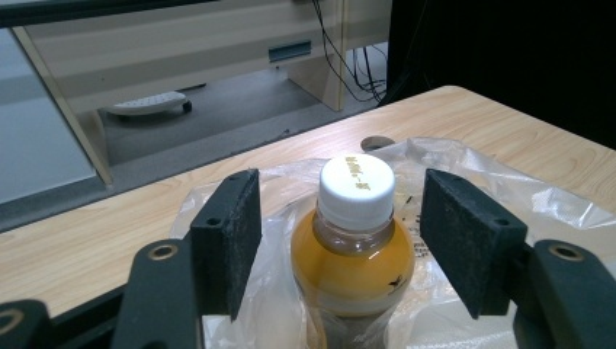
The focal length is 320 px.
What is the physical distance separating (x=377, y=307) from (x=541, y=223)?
0.187m

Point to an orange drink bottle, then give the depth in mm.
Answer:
[353, 268], 128 mm

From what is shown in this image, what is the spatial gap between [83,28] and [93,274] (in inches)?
42.44

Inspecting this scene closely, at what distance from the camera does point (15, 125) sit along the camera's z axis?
41.01 inches

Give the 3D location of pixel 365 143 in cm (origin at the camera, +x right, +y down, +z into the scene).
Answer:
(7.9, -4.4, 43.9)

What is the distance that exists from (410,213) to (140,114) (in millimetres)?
1704

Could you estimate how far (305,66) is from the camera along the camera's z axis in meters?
1.849

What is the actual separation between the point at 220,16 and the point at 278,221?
119.2cm

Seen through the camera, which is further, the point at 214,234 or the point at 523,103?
the point at 523,103

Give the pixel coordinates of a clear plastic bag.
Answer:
[501,181]

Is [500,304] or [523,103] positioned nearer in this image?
[500,304]

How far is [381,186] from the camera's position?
118mm

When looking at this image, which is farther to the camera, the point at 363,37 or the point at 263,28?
the point at 363,37

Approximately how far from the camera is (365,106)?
70.25 inches

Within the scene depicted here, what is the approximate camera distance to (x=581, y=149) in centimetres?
41.5

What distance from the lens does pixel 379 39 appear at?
5.388ft

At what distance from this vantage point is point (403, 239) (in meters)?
0.139

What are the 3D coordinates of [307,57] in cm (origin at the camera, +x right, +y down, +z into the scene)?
(-0.6, -55.2, 148.4)

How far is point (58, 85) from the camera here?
107.2 centimetres
